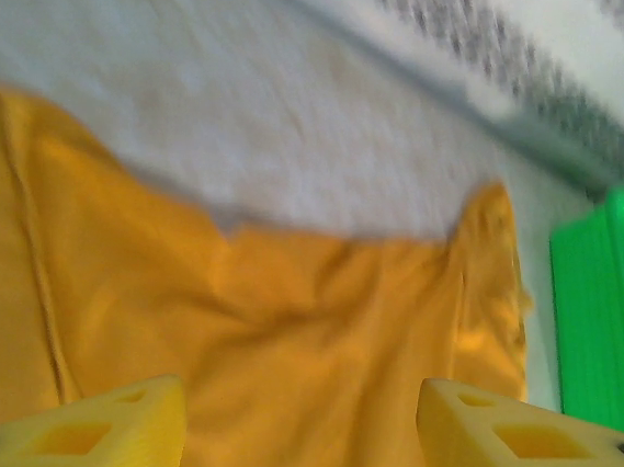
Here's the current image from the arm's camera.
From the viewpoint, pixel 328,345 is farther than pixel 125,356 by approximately 9 cm.
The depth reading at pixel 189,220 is 31 cm.
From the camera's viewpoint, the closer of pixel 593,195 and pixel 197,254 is pixel 197,254.
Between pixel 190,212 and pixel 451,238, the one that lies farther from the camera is pixel 451,238.
